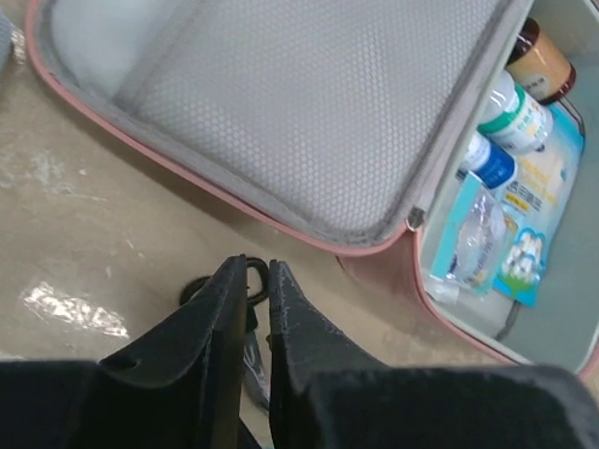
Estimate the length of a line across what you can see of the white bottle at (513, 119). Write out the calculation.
Physical size ≈ 4.1 cm
Edge pixels: (496, 143), (530, 97)
Size in the image = sqrt((530 - 496)^2 + (143 - 97)^2) = 57 px
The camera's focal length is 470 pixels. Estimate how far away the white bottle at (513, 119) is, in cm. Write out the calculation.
Depth = focal length * physical size / size in the image = 470 * 4.1 / 57 = 33.8 cm
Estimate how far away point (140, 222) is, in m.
0.27
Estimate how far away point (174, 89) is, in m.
0.23
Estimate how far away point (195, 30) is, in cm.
23.7
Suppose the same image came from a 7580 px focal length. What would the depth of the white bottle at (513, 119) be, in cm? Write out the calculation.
Depth = focal length * physical size / size in the image = 7580 * 4.1 / 57 = 545.2 cm
